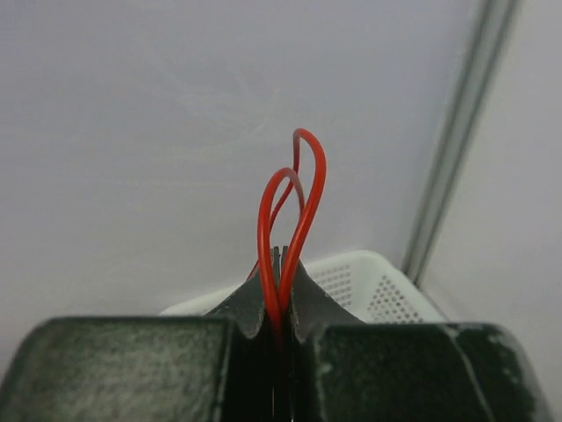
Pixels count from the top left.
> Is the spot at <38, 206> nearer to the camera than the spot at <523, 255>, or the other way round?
the spot at <38, 206>
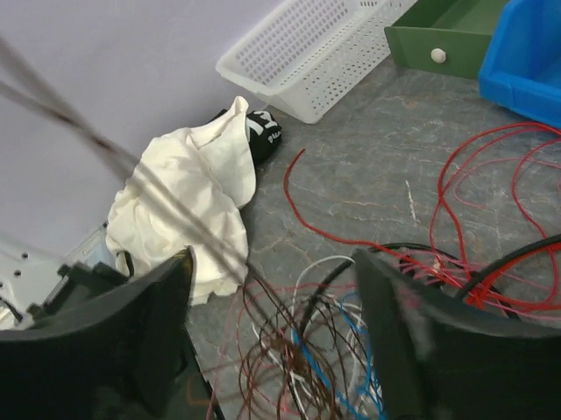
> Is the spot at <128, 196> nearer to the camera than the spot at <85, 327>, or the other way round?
the spot at <85, 327>
